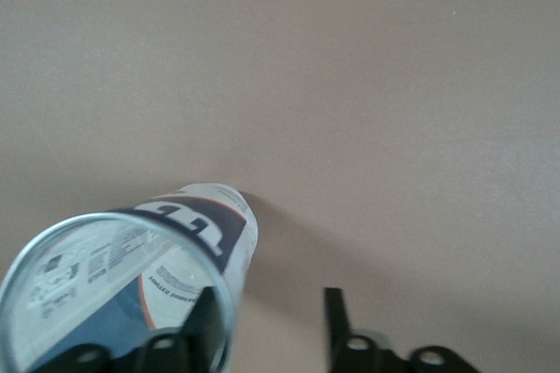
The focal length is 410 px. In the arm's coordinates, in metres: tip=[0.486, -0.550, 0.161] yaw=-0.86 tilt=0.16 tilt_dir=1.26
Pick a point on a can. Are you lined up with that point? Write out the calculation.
Can: pixel (107, 277)
Spot straight below the gripper: (302, 258)
Offset right in the picture ≈ -0.087 m
Offset up in the picture ≈ 0.012 m (as if seen from straight overhead; perspective puts the point's pixel below the landing spot)
Picture right, in the arm's axes = (cos(yaw), sin(yaw)) = (cos(-0.86), sin(-0.86)) = (0.652, -0.758)
Picture up, in the arm's axes = (-sin(yaw), cos(yaw)) = (0.758, 0.652)
Move = offset right × picture right + offset up × picture up = -0.087 × (0.652, -0.758) + 0.012 × (0.758, 0.652) = (-0.048, 0.074) m
Target = tip + move = (0.486, -0.550) + (-0.048, 0.074) = (0.438, -0.476) m
Distance to move = √((-0.048)² + 0.074²) = 0.088 m
Lined up (within 0.02 m)? 0.088 ≥ 0.02, so no
